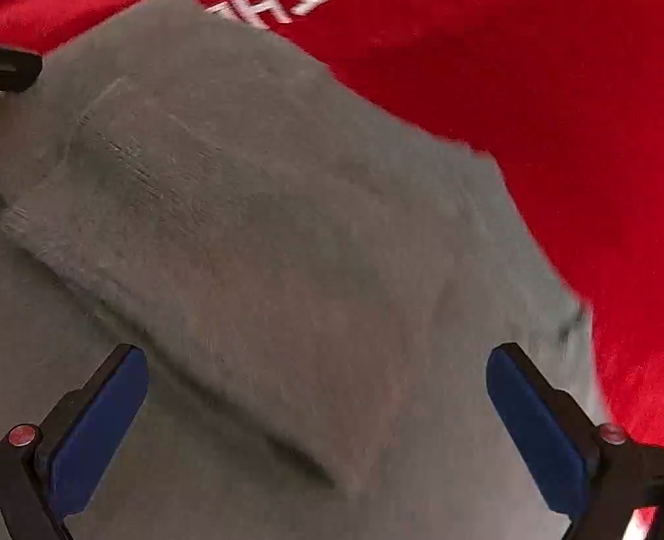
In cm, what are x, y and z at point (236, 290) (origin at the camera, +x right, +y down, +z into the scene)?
(-3.1, 0.7, 13.0)

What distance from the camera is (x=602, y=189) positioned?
0.200 m

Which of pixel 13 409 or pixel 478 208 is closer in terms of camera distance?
pixel 13 409

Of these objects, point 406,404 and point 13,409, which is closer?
point 13,409

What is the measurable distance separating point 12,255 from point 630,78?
292mm

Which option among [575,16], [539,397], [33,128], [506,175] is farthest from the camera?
[506,175]

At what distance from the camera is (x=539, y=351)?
0.194 meters

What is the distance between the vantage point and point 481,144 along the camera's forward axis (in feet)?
0.745

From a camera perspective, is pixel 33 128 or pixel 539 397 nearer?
pixel 539 397

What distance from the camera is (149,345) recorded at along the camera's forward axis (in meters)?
0.115

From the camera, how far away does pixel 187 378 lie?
4.61 inches

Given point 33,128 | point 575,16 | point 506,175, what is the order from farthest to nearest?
1. point 506,175
2. point 575,16
3. point 33,128

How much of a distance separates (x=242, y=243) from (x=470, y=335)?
109 mm

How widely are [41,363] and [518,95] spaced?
258mm

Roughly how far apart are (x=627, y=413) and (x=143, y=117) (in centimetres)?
36.3

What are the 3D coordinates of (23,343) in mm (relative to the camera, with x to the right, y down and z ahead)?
(-98, 27, 100)

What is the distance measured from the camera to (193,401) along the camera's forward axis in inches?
4.67

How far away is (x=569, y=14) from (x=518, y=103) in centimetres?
6.3

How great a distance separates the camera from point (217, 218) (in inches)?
5.21

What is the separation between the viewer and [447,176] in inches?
7.67

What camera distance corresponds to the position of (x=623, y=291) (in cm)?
22.2

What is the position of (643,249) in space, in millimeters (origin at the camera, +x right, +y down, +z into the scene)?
(198, -7, 201)
